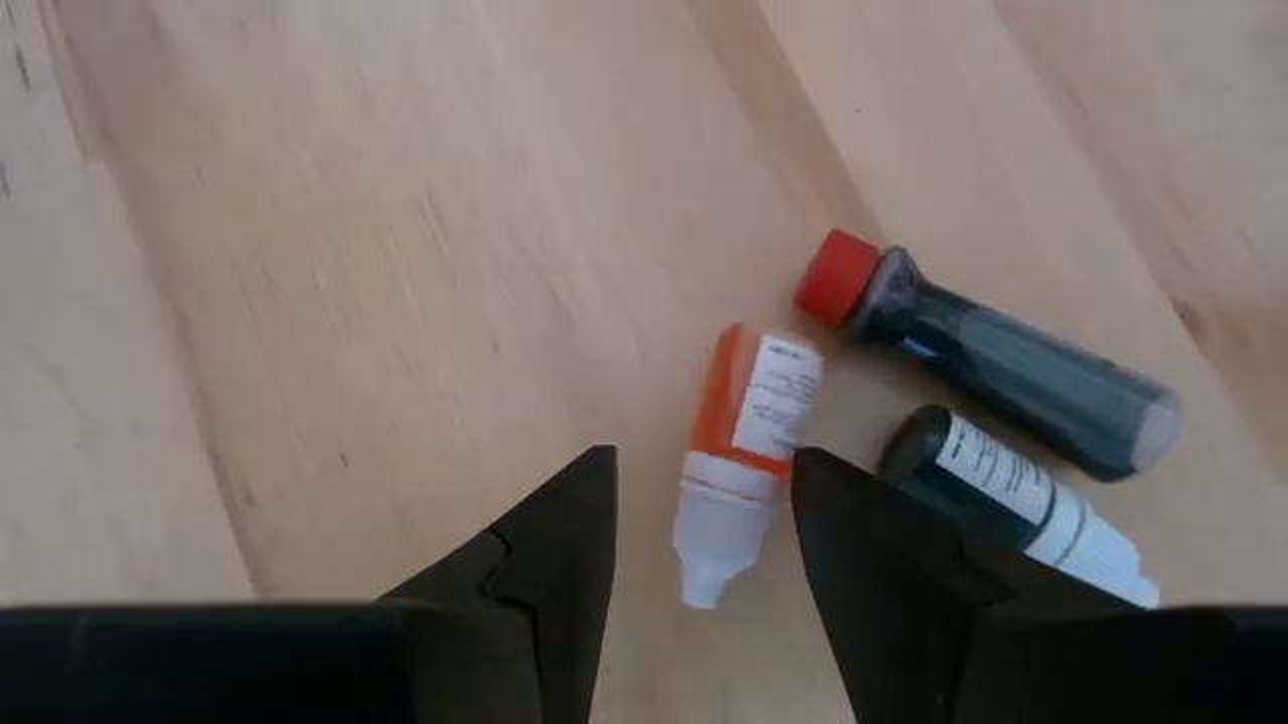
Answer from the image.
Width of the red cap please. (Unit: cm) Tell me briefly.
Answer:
From the image, the width of the red cap is estimated at 1.0cm.
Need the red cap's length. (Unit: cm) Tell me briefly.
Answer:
Lengthwise, the red cap comes in at around 1.6cm.
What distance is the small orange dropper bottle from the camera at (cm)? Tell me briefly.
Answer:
In camera coordinates, the small orange dropper bottle has a depth of 10.7cm.
